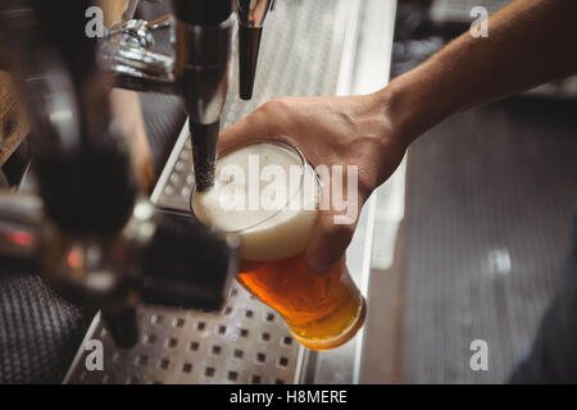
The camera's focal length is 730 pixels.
Of point <512, 40> and point <305, 267>, which is a longer way from the camera?
=> Looks like point <512, 40>.
Of point <281, 81> and the metal drip tray located at <200, 347>, which is a longer way from the camera?
=> Looks like point <281, 81>.
What's the camera depth reading for point <266, 124> in mm?
=> Looks like 597 mm.
